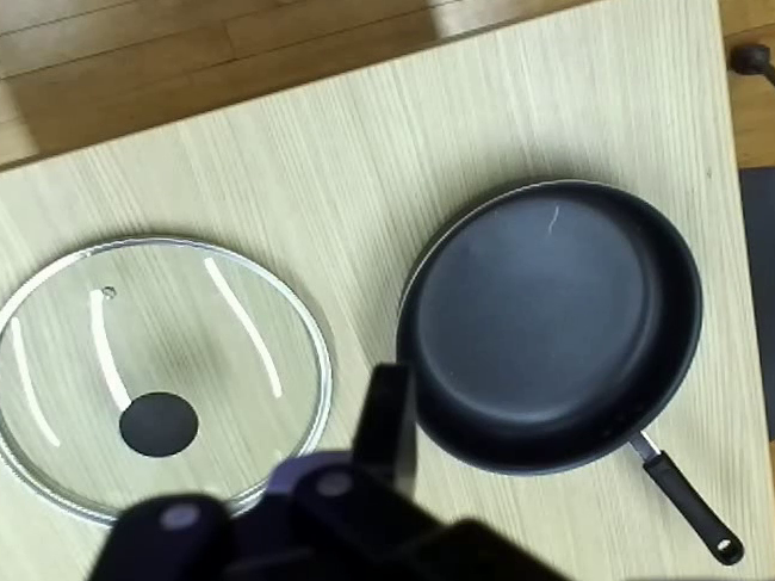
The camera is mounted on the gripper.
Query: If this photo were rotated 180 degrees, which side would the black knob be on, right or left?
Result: right
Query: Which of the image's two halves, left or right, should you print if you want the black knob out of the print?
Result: right
